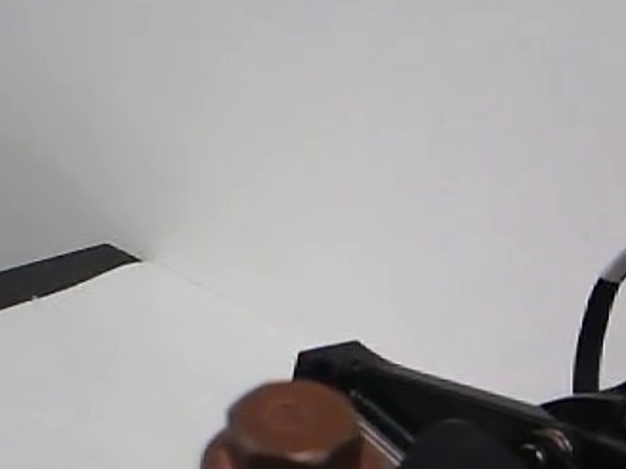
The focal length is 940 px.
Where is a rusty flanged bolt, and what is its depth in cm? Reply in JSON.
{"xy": [292, 466], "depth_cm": 9.7}
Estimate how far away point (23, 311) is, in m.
0.748
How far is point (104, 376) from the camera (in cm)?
69.3
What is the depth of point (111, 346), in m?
0.739
